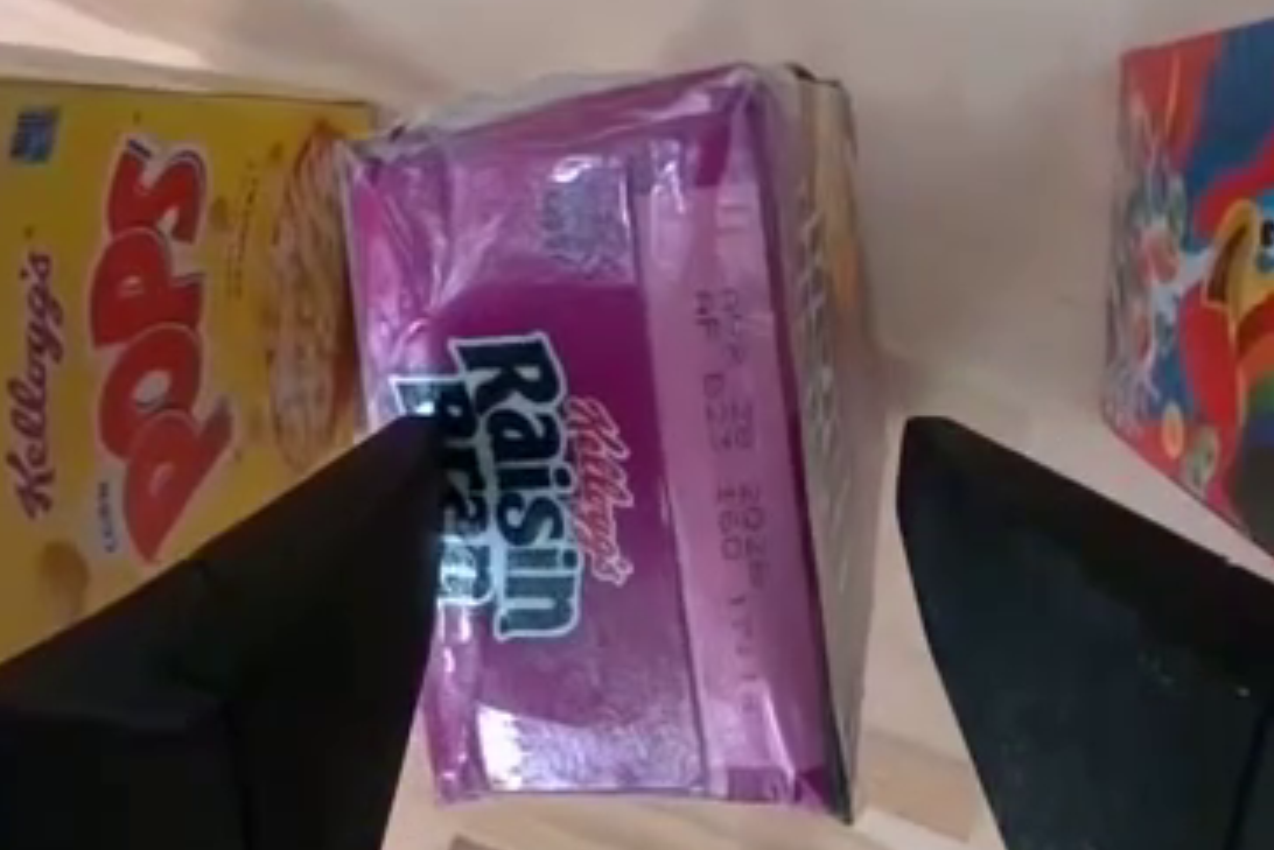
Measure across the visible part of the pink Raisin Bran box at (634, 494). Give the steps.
Physical size: about 6.8 cm
Edge pixels: (590, 93), (667, 792)
Apparent size = sqrt((667 - 590)^2 + (792 - 93)^2) = 703 px
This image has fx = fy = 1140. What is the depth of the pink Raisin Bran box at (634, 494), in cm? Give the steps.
Depth = focal length * physical size / apparent size = 1140 * 6.8 / 703 = 11.0 cm
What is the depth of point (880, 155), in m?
0.221
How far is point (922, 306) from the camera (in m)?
0.223
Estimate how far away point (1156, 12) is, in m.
0.212
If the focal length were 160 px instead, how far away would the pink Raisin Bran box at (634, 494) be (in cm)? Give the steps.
Depth = focal length * physical size / apparent size = 160 * 6.8 / 703 = 1.5 cm
